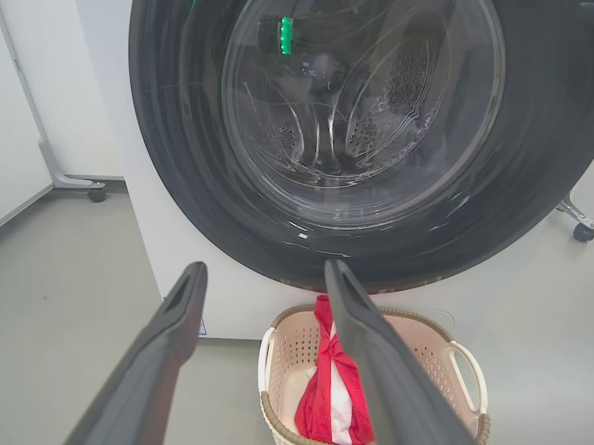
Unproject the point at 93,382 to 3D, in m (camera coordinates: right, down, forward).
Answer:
(-0.322, 0.255, 0.429)

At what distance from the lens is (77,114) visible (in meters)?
0.85

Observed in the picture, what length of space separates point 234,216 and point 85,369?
361 millimetres

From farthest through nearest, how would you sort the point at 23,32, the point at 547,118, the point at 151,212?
1. the point at 23,32
2. the point at 151,212
3. the point at 547,118

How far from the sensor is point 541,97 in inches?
11.62

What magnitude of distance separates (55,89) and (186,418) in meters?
0.96

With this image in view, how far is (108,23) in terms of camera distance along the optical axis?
30.6 centimetres

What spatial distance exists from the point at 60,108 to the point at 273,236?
890 millimetres

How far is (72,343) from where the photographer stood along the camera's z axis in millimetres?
462

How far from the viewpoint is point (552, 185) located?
304 mm

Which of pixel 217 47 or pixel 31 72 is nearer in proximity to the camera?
pixel 217 47

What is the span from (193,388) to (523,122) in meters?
0.56

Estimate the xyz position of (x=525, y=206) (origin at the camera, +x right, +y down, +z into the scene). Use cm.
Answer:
(22.7, -1.5, 32.4)

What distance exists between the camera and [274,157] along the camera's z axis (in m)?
0.41

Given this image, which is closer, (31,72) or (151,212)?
(151,212)

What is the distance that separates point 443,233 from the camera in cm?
37.5

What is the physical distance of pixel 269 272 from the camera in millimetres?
424

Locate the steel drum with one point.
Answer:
(323, 141)
